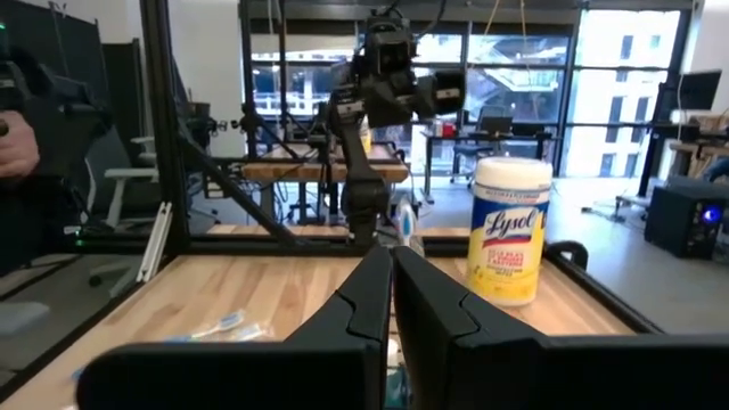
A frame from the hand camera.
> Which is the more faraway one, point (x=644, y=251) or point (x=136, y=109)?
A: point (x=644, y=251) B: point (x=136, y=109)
B
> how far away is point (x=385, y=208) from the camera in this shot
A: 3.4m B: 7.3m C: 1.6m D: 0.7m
D
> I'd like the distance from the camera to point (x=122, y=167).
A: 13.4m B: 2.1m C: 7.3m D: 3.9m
B
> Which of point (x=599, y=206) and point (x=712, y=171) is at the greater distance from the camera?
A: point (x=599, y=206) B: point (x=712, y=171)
A
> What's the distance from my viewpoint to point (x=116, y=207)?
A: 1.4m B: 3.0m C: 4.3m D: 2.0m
D
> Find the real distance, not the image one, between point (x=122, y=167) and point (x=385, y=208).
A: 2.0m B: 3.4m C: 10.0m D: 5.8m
A
